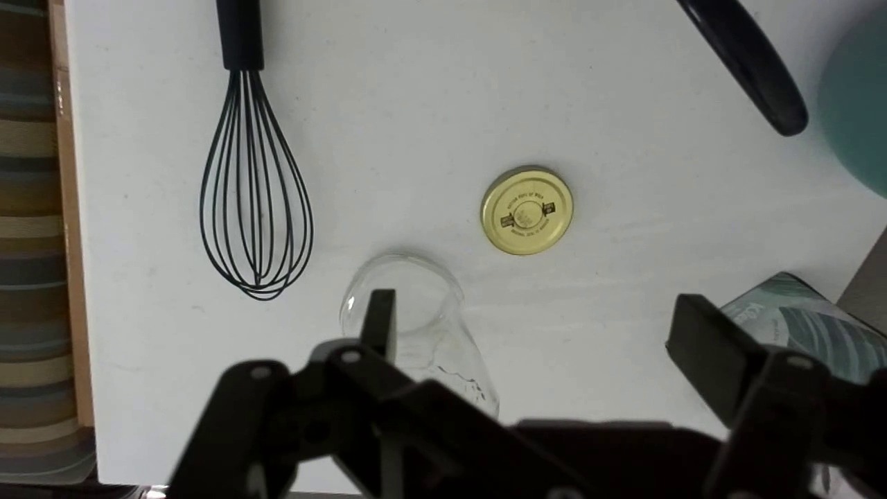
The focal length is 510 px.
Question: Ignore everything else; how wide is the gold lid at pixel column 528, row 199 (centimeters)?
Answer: 6.6

